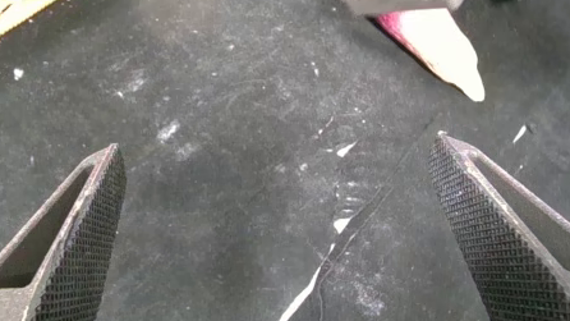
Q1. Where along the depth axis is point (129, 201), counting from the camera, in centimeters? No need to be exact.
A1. I'd estimate 21 centimeters.

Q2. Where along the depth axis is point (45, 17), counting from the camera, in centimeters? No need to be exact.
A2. I'd estimate 23 centimeters.

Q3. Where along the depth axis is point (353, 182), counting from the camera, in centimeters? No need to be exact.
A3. I'd estimate 25 centimeters.

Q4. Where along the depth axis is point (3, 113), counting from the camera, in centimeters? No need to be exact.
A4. I'd estimate 21 centimeters.

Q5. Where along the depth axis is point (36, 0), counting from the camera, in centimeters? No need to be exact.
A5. I'd estimate 23 centimeters.

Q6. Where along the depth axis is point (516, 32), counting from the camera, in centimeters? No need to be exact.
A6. I'd estimate 34 centimeters.

